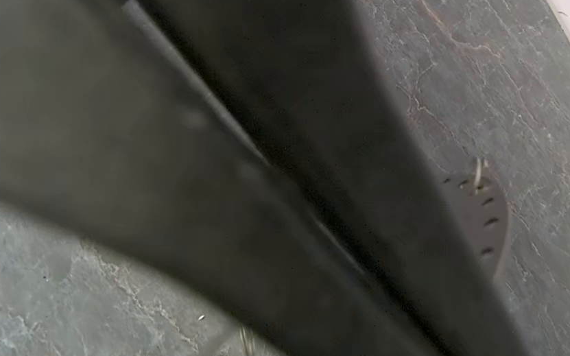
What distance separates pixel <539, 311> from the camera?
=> 392 millimeters.
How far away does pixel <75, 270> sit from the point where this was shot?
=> 325 millimeters.
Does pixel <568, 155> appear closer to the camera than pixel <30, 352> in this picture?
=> Nope.
